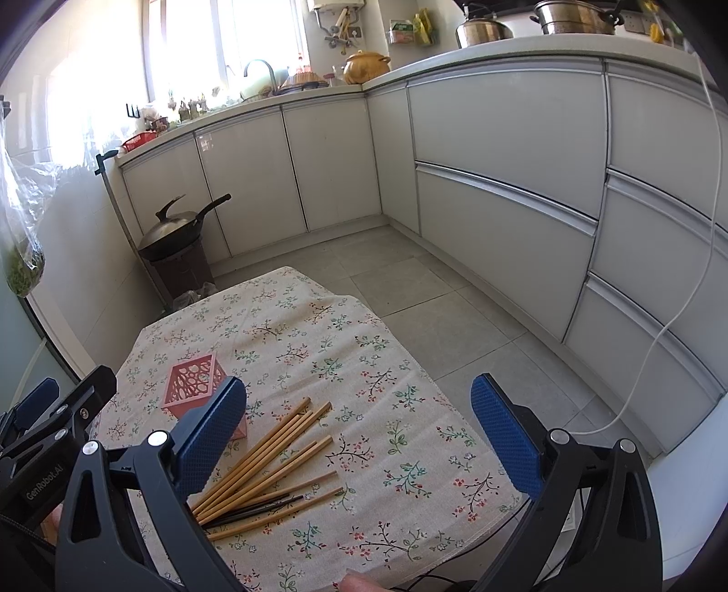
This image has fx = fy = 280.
Which object, the point at [366, 262] or the point at [485, 227], has more distance to the camera?
The point at [366, 262] is further.
How far into the scene is the point at [328, 387], counting from the camera?
Close to 38.1 centimetres.
Need to know if the point at [553, 347] is further from the camera than the point at [480, 472]. Write 1 for yes and 0 for no.
1
The point at [178, 116] is it farther from camera than the point at [453, 138]? Write 1 for yes and 0 for no.
1
What is the true 3D distance from the point at [453, 138] to the point at [366, 262]?
It's about 65.7 centimetres.
I need the actual distance from the point at [480, 472] to the point at [553, 347], not the on-screen one.
My estimate is 56.7 centimetres.
In three-dimensional space, how far apart are the point at [178, 116] and the point at [328, 387]?
They're about 186.3 centimetres apart.
